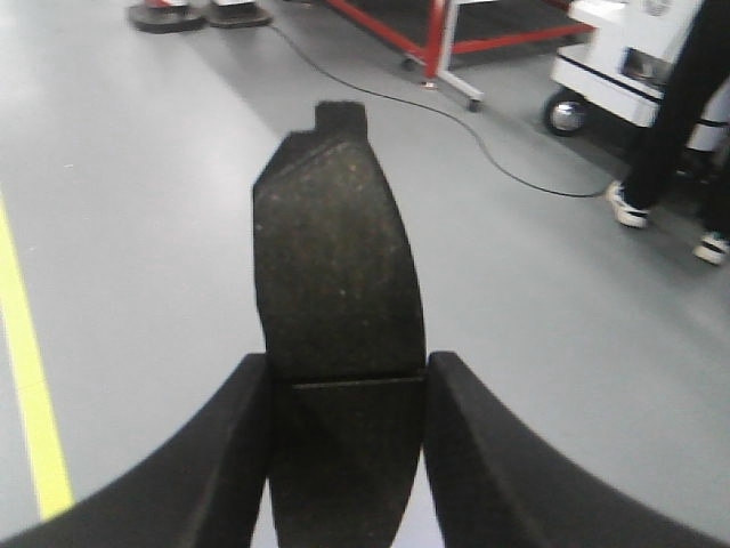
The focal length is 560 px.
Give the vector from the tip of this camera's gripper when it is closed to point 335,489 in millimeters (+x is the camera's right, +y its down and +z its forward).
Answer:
(-4, 24, 7)

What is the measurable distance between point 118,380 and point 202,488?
1.352 metres

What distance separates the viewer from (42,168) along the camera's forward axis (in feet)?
6.317

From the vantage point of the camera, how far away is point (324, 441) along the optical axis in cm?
11.7

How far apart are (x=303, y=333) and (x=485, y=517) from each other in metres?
0.049

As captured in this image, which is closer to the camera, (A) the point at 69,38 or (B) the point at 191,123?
(B) the point at 191,123

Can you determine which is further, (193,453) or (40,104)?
(40,104)

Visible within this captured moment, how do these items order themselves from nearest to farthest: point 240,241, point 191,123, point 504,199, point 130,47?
1. point 240,241
2. point 504,199
3. point 191,123
4. point 130,47

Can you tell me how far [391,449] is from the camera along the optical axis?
121 mm

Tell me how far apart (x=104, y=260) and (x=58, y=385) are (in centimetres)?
42.4

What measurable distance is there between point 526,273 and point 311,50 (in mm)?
1843

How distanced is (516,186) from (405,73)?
3.437ft

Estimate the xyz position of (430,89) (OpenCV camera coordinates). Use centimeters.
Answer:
(38.2, -77.3, 272.5)

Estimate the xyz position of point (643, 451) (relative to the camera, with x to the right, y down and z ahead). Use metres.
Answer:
(0.659, 0.456, 1.278)

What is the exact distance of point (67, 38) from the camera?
2821 mm

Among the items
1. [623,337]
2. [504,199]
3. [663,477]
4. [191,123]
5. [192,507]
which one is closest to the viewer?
[192,507]

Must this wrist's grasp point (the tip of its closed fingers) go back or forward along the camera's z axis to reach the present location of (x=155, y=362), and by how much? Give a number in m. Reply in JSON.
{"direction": "forward", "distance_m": 1.217}

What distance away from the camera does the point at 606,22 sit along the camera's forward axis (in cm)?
209.6

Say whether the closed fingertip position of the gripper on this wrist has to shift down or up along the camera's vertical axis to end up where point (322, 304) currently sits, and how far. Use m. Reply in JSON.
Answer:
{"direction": "up", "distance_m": 0.019}

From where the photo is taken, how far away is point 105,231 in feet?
5.551

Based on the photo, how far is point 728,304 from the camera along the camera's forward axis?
167.8 cm

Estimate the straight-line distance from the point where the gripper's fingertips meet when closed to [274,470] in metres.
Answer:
0.027

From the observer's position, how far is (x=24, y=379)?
1274 mm

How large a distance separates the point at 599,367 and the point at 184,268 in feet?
3.768

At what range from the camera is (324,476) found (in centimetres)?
12.1

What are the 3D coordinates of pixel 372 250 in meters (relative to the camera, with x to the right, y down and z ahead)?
(0.004, 0.000, 0.112)

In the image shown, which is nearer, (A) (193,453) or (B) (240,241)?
(A) (193,453)
